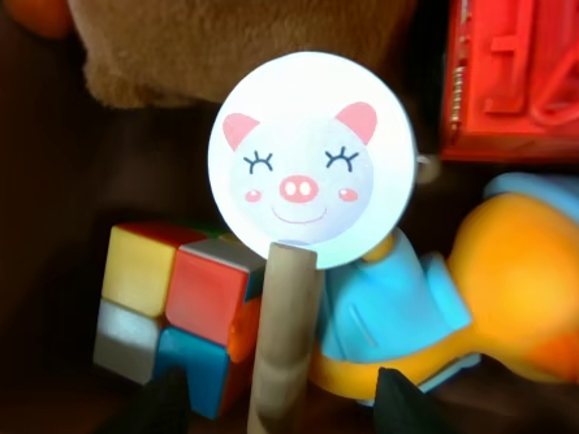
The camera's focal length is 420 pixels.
Q: Would moving the gripper 3 centimetres in its pointing direction leave it still before the round pig-face disc? Return a boolean.
A: False
Q: tcp to the red plastic toy along the approach axis, how far
In cm, please. Use a full sentence.
A: In the gripper's forward direction, the gap from the tips to the red plastic toy measures 0.6 centimetres.
Q: aligned with the round pig-face disc within 2 centimetres? Return a boolean.
A: False
Q: How far do the fingertips need to slide left or right to match up with the red plastic toy? In cm, please. Use a full sentence.
A: The arm's lateral step to align the jaws with the red plastic toy is 5.1 centimetres to the right.
